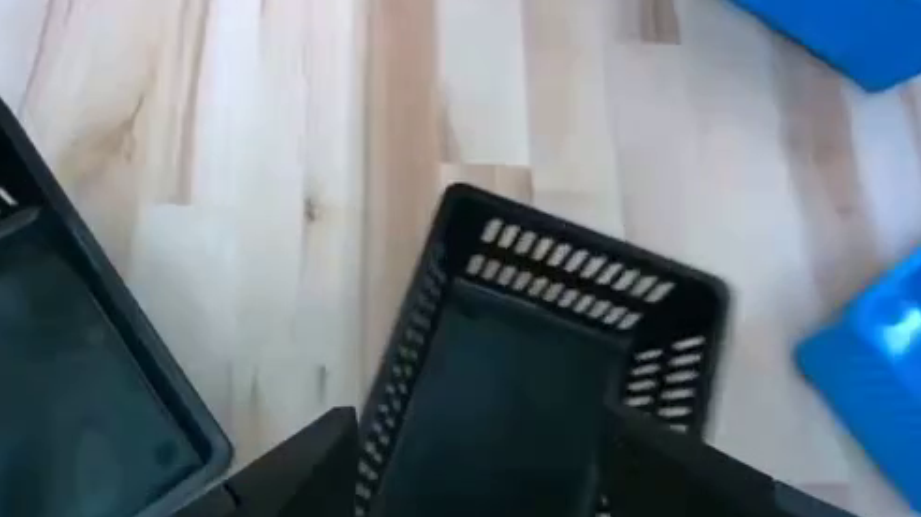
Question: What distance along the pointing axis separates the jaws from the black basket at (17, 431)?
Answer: 4 inches

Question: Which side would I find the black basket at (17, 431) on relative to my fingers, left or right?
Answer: left

